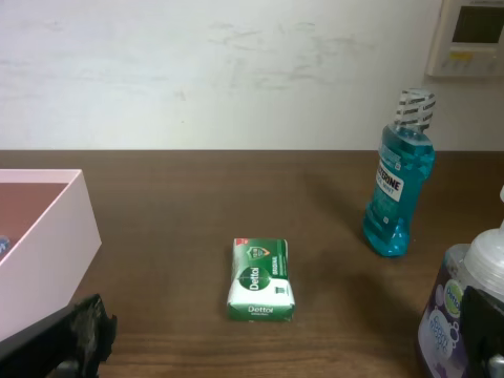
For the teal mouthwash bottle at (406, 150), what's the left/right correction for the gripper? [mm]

130 mm to the right, roughly.

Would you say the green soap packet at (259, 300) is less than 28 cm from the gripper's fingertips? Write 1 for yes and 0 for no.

1

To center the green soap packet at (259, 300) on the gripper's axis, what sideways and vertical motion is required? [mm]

Shift 9 mm to the left and 133 mm down.

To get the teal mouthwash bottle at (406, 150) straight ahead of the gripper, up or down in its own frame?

You'd move down.

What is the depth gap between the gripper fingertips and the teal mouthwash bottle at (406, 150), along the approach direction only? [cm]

About 24.3 cm, forward only.

